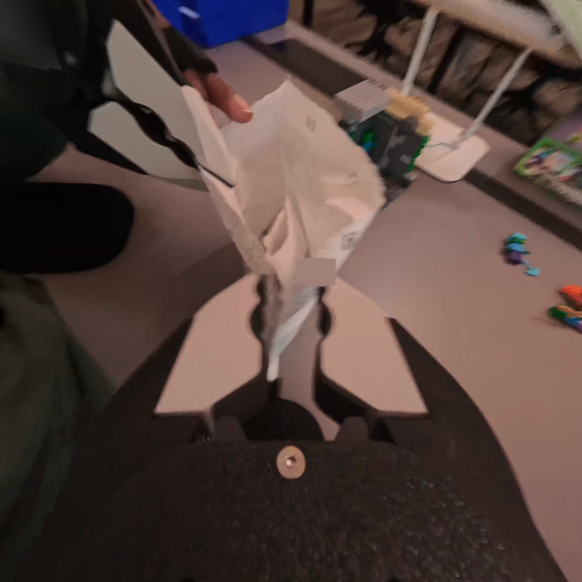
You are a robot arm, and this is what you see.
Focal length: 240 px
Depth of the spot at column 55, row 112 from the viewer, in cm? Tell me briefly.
15.4cm or so.

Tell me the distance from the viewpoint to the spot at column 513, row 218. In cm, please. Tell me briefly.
Around 37.6cm.

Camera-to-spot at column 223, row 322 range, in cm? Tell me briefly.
9.1cm, roughly.

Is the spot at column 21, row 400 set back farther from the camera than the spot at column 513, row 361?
No

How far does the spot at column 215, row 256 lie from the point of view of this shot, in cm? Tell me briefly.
Estimated at 30.1cm.

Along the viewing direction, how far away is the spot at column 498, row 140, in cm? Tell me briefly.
Depth: 47.4cm.

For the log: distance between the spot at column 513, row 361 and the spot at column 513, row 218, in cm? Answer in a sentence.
My estimate is 23.7cm.

